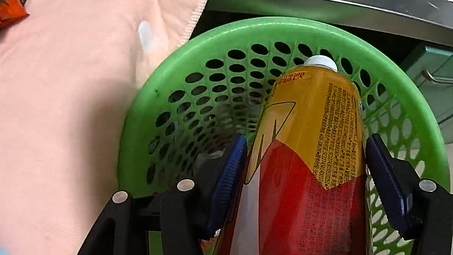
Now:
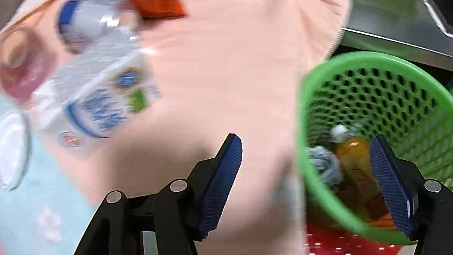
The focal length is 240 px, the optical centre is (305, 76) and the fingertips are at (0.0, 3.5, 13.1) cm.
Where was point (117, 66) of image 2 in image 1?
out of view
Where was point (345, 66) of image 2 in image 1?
[224, 45]
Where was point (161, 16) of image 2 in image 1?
[6, 24]
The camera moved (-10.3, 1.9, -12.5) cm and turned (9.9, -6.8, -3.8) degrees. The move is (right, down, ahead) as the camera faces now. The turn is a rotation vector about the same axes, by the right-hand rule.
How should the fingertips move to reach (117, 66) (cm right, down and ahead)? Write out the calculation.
In image 1: out of view, so can't triangulate
Depth by eye ≈ 13.1 cm
Right of the camera ≈ -13.3 cm
Down from the camera ≈ -0.7 cm
Offset = (right, down, depth) - fingertips = (-13.3, -0.7, 13.1) - (0.0, 3.5, 13.1) = (-13.3, -4.2, 0.0) cm
Between the fingers? no
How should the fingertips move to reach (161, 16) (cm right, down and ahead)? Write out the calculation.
In image 1: (6, 24)
Lens distortion: too large to triangulate
Depth by eye ≈ 24.3 cm
Right of the camera ≈ -17.3 cm
Down from the camera ≈ -7.2 cm
Offset = (right, down, depth) - fingertips = (-17.3, -7.2, 24.3) - (0.0, 3.5, 13.1) = (-17.3, -10.7, 11.2) cm
Between the fingers? no
